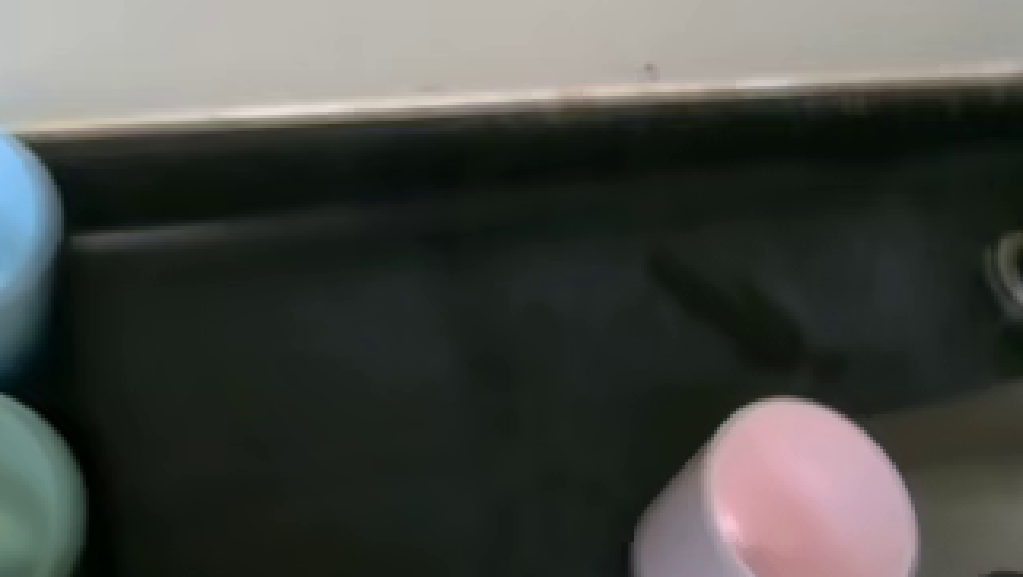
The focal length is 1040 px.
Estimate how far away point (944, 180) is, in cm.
56.9
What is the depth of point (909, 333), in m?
0.512
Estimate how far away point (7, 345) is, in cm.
32.5
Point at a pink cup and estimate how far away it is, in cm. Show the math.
Location: (782, 527)
Opposite edges: (639, 527), (909, 506)
Span in the image = √((909 - 639)² + (527 - 506)²) = 271 px
Actual span ≈ 9.3 cm
Distance = focal length × actual span / span in the image = 1040 × 9.3 / 271 = 35.7 cm
